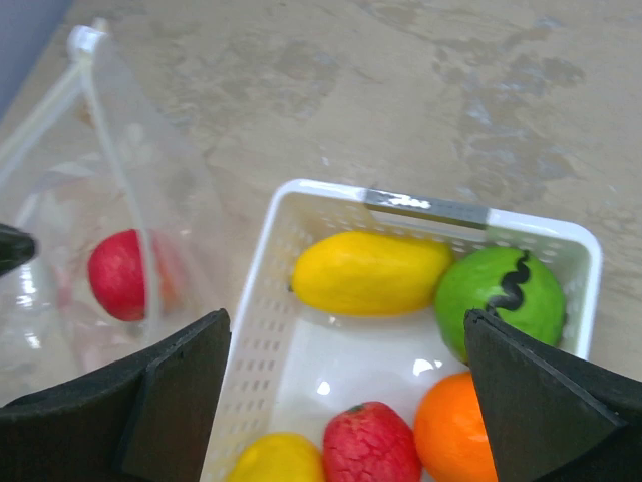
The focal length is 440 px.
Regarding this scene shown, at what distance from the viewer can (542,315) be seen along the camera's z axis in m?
0.237

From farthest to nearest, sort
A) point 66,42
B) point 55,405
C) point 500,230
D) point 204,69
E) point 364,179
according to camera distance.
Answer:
point 66,42, point 204,69, point 364,179, point 500,230, point 55,405

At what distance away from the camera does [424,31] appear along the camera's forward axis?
40.4cm

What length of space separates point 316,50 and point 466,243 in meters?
0.262

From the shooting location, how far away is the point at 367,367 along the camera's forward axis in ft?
1.100

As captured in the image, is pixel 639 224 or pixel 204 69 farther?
pixel 204 69

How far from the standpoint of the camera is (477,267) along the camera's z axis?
258 mm

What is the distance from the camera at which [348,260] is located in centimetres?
30.3

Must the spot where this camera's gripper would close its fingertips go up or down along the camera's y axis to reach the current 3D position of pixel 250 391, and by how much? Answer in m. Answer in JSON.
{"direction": "down", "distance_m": 0.080}

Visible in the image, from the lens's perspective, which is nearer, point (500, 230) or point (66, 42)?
point (500, 230)

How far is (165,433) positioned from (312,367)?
0.847 ft

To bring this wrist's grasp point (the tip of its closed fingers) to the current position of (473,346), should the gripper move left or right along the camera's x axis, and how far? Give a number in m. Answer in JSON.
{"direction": "right", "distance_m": 0.040}

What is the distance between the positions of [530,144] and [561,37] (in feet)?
0.341

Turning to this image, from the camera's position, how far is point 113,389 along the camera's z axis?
3.28 inches

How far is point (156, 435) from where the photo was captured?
97mm

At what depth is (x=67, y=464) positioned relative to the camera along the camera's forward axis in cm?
6.7

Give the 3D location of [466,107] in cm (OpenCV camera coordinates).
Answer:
(12.7, -11.5, 37.0)

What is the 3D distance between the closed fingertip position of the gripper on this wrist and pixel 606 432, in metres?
0.091

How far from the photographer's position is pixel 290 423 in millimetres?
344

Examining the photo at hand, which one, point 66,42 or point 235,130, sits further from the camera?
point 66,42

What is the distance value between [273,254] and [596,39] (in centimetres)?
32.2

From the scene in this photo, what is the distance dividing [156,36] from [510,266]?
0.471m

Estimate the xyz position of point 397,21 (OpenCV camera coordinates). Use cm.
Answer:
(7.4, -21.1, 41.6)

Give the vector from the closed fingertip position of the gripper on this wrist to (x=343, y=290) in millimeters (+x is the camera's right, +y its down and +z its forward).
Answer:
(7, 6, 156)

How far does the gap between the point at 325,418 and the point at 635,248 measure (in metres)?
0.264

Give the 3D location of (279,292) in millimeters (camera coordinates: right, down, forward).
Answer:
(-31, 39, 331)

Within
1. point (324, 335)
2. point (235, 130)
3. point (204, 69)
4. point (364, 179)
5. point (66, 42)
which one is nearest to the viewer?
point (324, 335)
